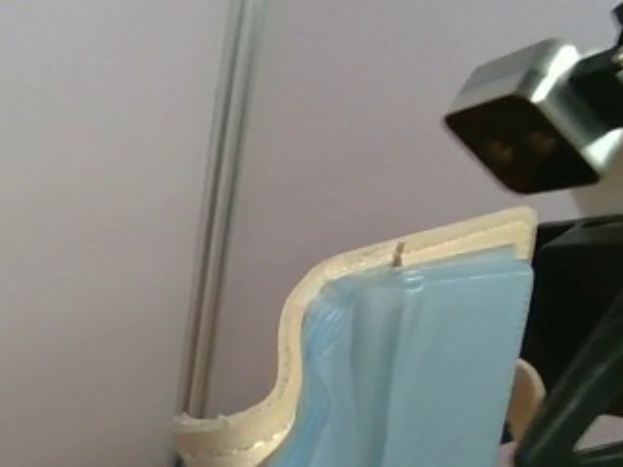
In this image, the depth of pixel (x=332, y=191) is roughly 81.9 centimeters.
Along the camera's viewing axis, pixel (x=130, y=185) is 76.0 centimeters out.
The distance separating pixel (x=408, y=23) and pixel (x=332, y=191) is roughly 18.6 centimeters.
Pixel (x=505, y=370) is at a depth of 17.9 centimeters.
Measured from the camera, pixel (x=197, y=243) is 88.0 centimeters away.
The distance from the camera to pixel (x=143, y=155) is 76.7 centimeters.
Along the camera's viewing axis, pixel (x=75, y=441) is 77.1 centimeters out.
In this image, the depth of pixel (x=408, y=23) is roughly 76.4 centimeters.
